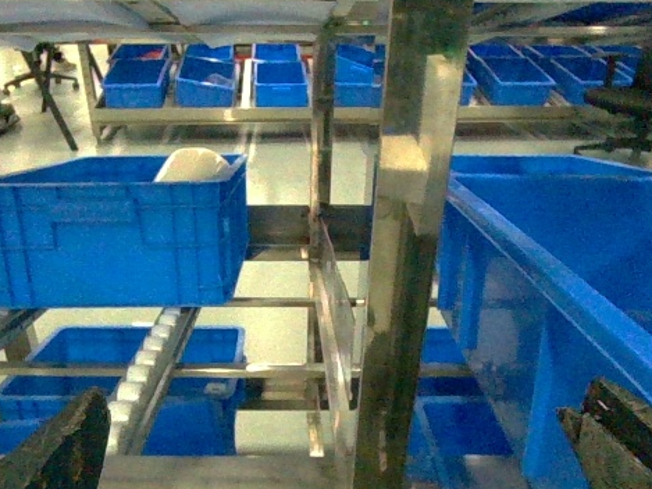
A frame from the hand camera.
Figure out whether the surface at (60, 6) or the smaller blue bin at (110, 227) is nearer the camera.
the surface at (60, 6)
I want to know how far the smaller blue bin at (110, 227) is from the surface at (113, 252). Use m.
0.03m
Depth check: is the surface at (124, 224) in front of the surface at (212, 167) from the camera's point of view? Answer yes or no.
yes
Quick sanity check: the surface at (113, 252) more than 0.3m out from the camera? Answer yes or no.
yes
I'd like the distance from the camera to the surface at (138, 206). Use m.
0.67m
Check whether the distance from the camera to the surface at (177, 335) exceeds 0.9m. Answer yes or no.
no
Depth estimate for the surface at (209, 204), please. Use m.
0.68m
